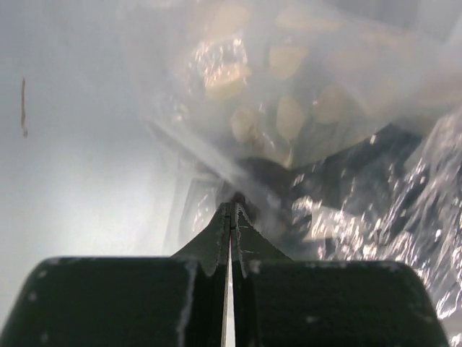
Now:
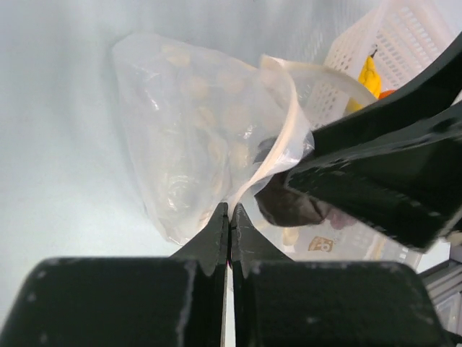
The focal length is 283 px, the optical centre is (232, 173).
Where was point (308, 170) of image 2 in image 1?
moved
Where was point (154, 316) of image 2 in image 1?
on the gripper
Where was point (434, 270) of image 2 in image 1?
hidden
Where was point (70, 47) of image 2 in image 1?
out of view
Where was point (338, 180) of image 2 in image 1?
moved
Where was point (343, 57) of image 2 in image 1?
out of view
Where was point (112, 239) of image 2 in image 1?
hidden
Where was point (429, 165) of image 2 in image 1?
out of view
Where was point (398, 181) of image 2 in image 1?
moved
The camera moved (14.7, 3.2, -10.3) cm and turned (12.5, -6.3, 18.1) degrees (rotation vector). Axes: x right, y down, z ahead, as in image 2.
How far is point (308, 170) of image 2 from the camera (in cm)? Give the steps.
Match in image 1: it moved, so can't triangulate
Depth ≈ 15.8 cm
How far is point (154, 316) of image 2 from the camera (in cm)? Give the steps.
Match in image 1: it moves with the camera, so can't triangulate
Depth ≈ 3.0 cm
